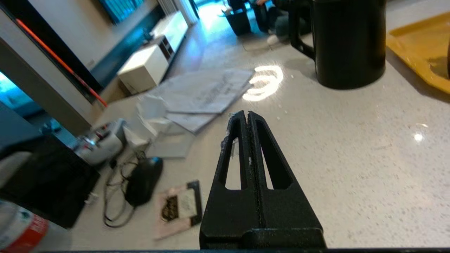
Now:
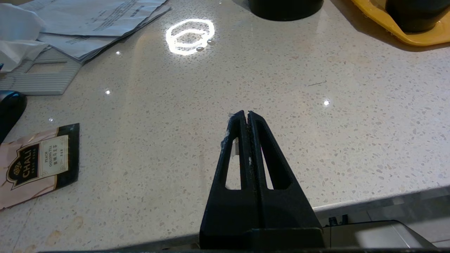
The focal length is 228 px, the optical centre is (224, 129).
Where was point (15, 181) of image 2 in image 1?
[166, 220]
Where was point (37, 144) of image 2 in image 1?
[176, 195]
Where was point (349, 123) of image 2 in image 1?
[416, 184]
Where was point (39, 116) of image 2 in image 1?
[172, 174]
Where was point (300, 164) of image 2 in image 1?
[370, 218]
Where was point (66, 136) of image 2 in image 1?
[192, 189]
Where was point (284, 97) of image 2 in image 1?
[353, 160]
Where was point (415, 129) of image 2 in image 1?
out of view
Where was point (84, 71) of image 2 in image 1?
[197, 140]
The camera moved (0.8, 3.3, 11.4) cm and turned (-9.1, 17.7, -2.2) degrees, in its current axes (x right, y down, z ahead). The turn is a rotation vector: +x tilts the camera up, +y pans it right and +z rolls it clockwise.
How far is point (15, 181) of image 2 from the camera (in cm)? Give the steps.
In image 1: (166, 220)
Lens distortion: small
Corrected for the turn = (166, 220) rotated by (9.1, -17.7, 2.2) degrees = (84, 186)
Disparity in x = 84 - 15 = 69 px
Pixels from centre = 84 - 224 = -140 px
Depth = (focal length * move right - pixels from centre * move ahead) / disparity = (228 * 0.8 - (-140) * 11.4) / 69 = (182.4 - (-1596)) / 69 = 1778.4 / 69 = 25.8 cm
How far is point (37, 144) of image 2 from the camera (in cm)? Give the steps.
In image 1: (176, 195)
Lens distortion: small
Corrected for the turn = (176, 195) rotated by (9.1, -17.7, 2.2) degrees = (96, 159)
Disparity in x = 96 - 37 = 59 px
Pixels from centre = 96 - 224 = -128 px
Depth = (focal length * move right - pixels from centre * move ahead) / disparity = (228 * 0.8 - (-128) * 11.4) / 59 = (182.4 - (-1459.2)) / 59 = 1641.6 / 59 = 27.8 cm
